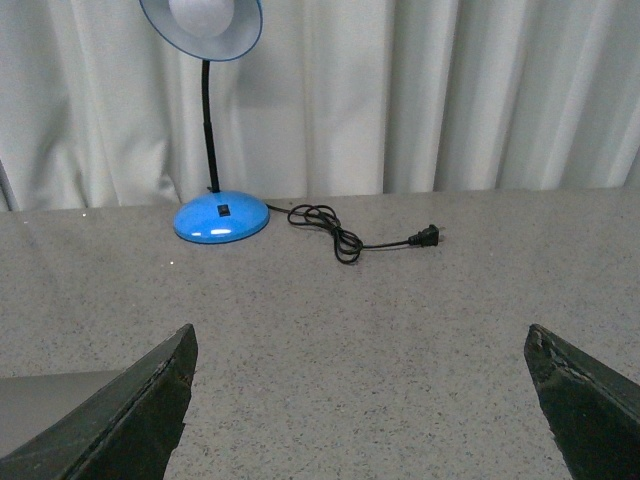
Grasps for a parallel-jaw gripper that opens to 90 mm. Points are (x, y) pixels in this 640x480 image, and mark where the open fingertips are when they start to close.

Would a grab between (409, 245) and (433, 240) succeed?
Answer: No

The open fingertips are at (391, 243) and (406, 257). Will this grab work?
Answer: No

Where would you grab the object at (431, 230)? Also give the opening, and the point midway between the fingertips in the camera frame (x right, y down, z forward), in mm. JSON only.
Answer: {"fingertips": [[409, 233], [429, 252]], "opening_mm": 54, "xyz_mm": [133, -3, 536]}

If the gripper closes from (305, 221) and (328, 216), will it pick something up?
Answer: No

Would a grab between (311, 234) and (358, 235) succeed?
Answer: Yes

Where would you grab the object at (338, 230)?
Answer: [[322, 247], [363, 236]]

